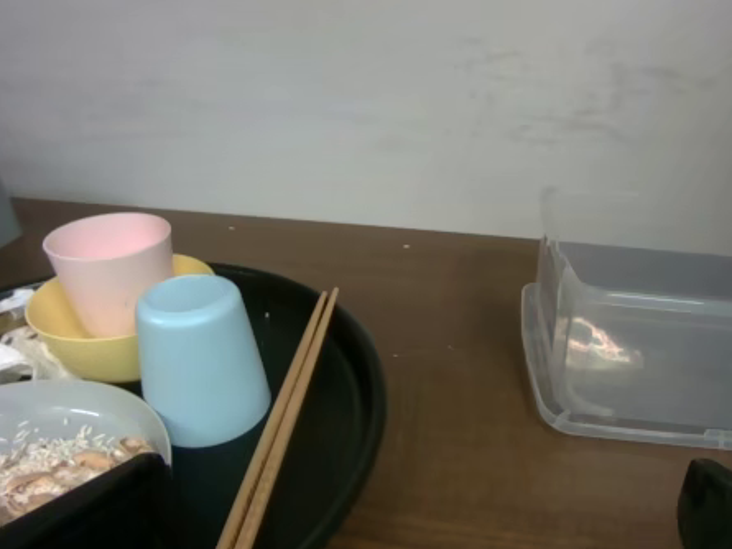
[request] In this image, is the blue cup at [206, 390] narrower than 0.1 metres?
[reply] yep
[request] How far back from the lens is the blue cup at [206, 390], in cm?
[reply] Its depth is about 30.1 centimetres.
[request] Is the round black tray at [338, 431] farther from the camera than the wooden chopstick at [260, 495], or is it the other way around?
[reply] the round black tray
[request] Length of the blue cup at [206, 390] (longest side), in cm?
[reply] I make the blue cup at [206, 390] about 10.0 centimetres.
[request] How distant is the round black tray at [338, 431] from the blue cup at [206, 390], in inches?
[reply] 3.3 inches or so.
